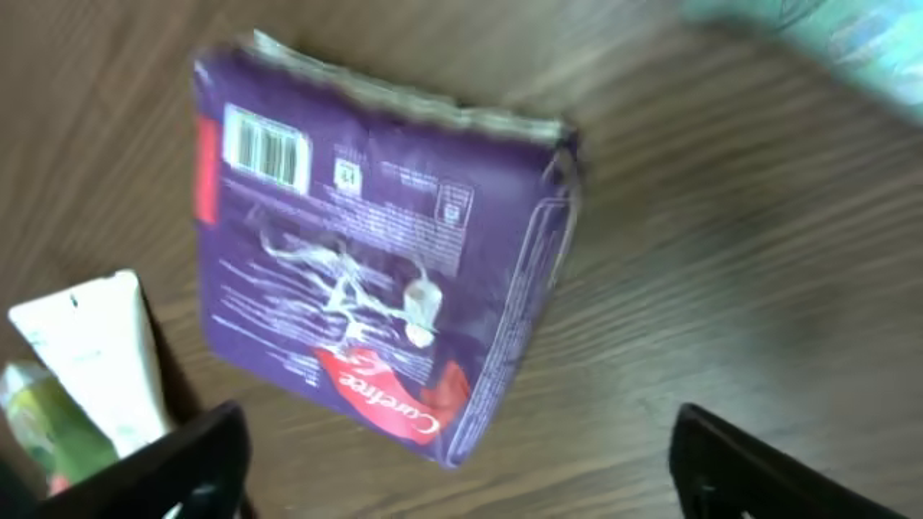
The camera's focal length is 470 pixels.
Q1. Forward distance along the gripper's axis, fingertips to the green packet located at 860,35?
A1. 0.077 meters.

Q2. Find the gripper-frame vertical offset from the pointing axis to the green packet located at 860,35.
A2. 0.074 meters up.

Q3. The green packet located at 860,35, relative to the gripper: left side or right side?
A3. Right.

